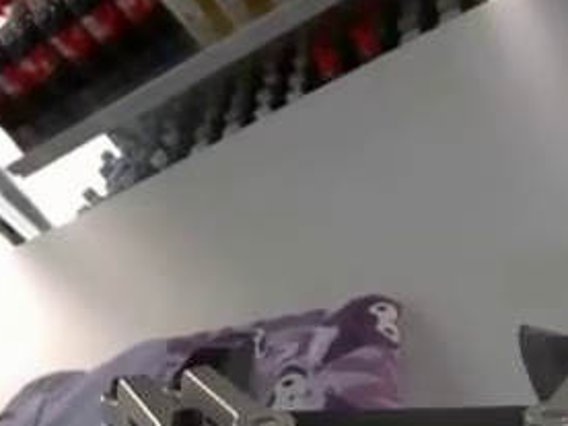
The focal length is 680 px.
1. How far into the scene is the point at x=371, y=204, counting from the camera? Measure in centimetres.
38.3 cm
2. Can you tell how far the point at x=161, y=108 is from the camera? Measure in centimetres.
144.4 cm
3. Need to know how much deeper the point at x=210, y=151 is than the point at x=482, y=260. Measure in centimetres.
28.2 cm
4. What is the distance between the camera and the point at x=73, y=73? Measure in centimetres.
121.7 cm
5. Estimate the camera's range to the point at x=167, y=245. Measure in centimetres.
50.3 cm
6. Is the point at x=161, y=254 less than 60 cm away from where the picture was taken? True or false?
true
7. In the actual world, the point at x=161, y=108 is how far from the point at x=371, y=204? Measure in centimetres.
112.4 cm
